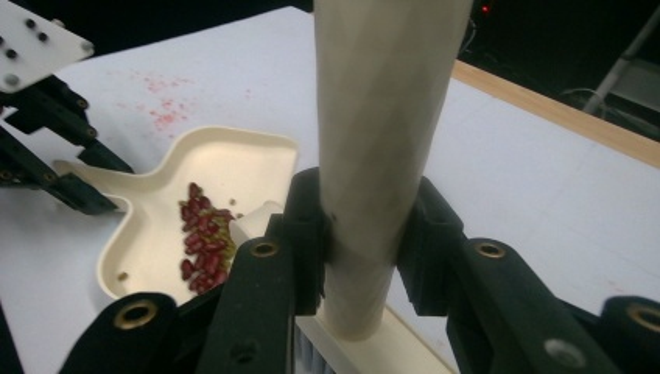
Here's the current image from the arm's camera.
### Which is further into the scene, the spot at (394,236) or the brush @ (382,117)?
The spot at (394,236).

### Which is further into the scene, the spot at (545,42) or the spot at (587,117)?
The spot at (545,42).

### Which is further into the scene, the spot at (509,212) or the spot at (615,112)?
The spot at (615,112).

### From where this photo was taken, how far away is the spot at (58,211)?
26.2 cm.

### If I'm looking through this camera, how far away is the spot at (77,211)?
26.3 cm.

